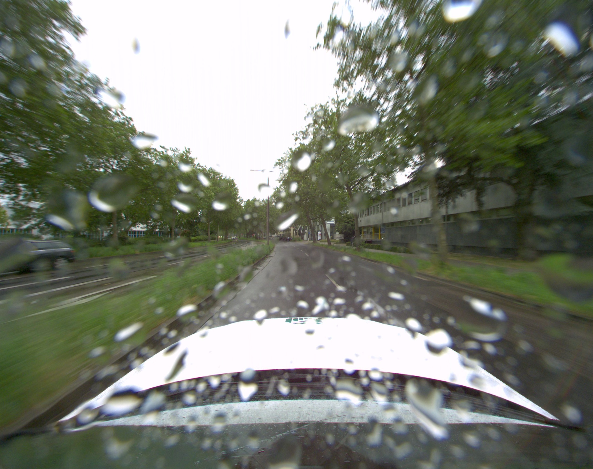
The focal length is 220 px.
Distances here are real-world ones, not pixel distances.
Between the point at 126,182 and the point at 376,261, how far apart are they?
73.6 feet

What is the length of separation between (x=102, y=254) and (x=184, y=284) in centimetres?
1700

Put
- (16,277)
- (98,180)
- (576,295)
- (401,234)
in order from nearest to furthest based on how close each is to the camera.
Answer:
(576,295) < (16,277) < (98,180) < (401,234)

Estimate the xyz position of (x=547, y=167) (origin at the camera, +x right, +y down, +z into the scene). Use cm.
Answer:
(1077, -282, 969)

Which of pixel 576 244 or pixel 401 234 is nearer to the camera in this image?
pixel 576 244

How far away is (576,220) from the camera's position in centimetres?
1269

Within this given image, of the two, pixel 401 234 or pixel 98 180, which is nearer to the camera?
pixel 98 180

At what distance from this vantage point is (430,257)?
9298 mm

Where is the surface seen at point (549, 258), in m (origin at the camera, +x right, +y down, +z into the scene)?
(15.64, 1.55, 13.96)

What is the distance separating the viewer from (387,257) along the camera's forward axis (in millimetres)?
13664

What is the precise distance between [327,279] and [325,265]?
13.6ft

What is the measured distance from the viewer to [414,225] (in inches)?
1141

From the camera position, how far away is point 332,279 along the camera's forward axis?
26.2 ft

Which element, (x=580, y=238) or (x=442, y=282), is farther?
(x=580, y=238)

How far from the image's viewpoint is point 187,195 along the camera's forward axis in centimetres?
3085

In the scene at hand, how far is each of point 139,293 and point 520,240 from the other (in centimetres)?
1813

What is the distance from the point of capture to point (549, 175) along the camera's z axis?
9998 millimetres

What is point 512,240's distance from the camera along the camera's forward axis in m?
16.3

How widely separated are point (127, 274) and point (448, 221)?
26.4 m

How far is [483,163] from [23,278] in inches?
694

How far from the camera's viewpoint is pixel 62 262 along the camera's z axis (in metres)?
11.1

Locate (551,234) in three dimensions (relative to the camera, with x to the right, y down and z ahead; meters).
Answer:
(15.69, 0.08, 13.85)

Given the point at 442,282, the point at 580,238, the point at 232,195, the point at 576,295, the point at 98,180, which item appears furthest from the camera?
the point at 232,195
